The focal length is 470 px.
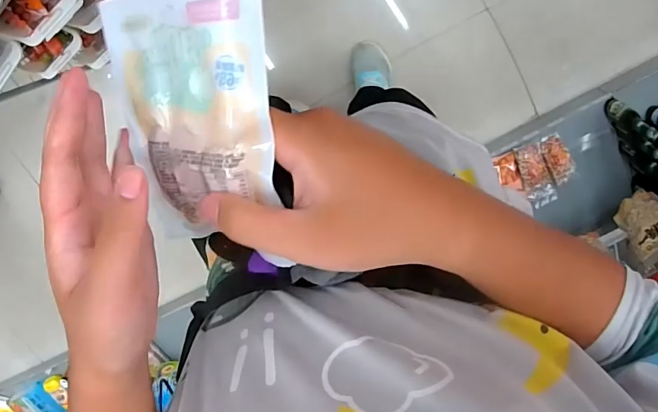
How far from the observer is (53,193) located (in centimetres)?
20.0

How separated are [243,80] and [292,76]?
110.9 centimetres

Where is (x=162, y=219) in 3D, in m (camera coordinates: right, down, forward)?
(-0.114, 0.008, 0.305)

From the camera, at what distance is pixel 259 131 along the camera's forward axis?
0.732 feet

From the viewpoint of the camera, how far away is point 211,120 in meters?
0.230

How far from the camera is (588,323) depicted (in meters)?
0.264

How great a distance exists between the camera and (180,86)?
234 mm

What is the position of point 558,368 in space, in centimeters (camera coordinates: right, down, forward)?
(13.3, 8.6, 23.0)

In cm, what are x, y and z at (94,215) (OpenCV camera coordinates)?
(-11.6, 0.3, 21.1)

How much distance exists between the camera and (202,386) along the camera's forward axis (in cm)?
28.3

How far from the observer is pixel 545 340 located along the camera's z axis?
25.6cm

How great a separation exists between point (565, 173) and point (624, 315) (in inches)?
41.15

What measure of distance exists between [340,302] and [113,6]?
0.725 ft

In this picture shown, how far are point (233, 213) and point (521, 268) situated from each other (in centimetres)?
16.3

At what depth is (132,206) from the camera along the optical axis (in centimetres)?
20.6

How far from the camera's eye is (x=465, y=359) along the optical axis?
8.93 inches
